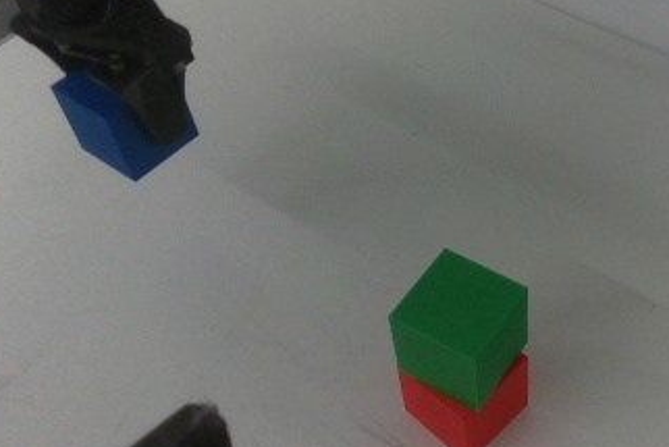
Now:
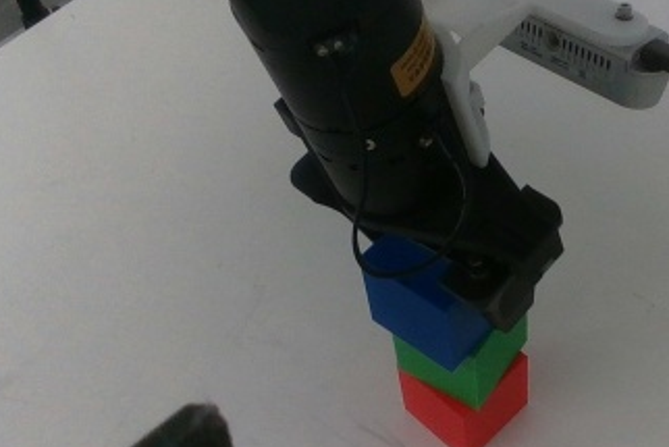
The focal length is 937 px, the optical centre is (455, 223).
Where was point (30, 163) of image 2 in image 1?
[29, 162]
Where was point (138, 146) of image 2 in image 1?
hidden
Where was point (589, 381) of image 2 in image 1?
[589, 382]
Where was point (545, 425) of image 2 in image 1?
[545, 426]
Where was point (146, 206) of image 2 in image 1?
[146, 206]
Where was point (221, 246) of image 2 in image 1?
[220, 246]
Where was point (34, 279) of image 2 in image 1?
[33, 279]
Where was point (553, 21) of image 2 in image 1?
moved
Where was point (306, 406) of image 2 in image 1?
[306, 407]
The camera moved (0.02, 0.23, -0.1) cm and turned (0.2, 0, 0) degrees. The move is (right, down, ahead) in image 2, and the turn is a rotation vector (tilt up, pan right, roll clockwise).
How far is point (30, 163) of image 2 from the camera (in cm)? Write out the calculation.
Same point in image 1: (29, 162)
Lens distortion: small
Without the rotation = (29, 162) rotated by (-0.2, 0, 0) degrees = (29, 165)
Disparity in y = 165 - 163 = 2 px, too small to triangulate
Estimated depth ~ 66.4 cm
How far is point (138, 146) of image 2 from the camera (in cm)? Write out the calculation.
Same point in image 1: hidden, so can't triangulate
Estimated depth ~ 67.3 cm
